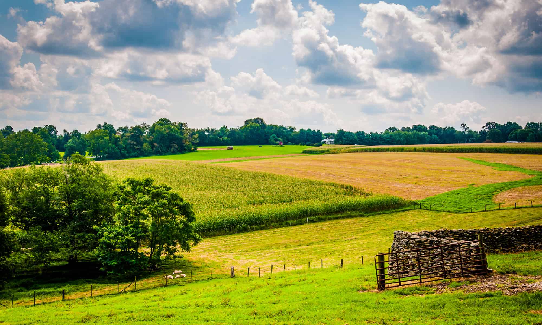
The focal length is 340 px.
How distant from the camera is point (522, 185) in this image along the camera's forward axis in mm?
58031

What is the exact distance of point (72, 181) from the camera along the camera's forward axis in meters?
36.0

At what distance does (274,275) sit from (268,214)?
21.0 metres

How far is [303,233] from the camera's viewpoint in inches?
1695

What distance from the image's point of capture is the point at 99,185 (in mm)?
36656

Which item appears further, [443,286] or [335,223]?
[335,223]

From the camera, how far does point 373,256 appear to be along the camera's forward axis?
98.0 ft

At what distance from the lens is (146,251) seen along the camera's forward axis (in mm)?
37219

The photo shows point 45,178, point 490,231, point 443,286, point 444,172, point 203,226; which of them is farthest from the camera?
point 444,172

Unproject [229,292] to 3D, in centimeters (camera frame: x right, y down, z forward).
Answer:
(-255, 809, 2122)

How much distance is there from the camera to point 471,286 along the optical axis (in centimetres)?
1552

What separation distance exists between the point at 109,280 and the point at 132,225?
5038 mm

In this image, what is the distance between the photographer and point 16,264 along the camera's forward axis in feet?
94.8

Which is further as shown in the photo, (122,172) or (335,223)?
(122,172)

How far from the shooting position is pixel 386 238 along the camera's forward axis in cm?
3772

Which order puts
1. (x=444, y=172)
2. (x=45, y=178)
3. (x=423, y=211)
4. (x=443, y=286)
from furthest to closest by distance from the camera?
(x=444, y=172) > (x=423, y=211) > (x=45, y=178) > (x=443, y=286)

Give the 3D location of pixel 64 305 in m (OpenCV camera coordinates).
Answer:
(-13.51, 9.37, 22.38)

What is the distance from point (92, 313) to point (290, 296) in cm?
1098

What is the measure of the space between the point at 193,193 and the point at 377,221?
30.9 meters

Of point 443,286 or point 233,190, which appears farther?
point 233,190

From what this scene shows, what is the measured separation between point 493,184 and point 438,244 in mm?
50142

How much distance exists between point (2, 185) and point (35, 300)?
619 inches

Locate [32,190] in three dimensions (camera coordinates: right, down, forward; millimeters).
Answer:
(-23734, 2769, 34031)
